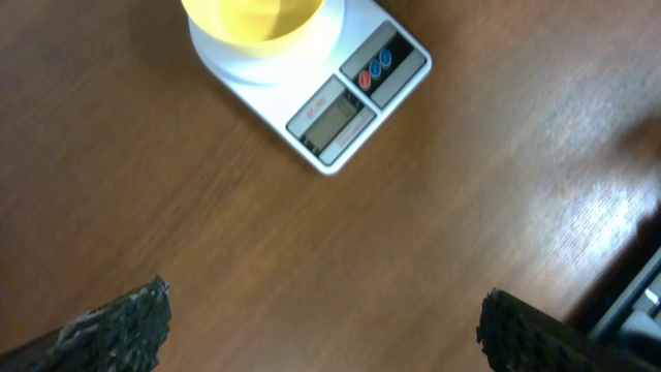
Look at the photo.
[INFO] distance, fingertips to the blue TARE button near <384, 56> (mm): 272
[INFO] measured fingertip distance to the scale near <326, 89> (mm): 245
[INFO] Image up/down needed from the tool axis for the red button near <364, 79>: up
[INFO] range to the red button near <364, 79> (mm): 311
[INFO] TCP lateral offset to the red button near <364, 79> (mm; use signs: + is right): 31
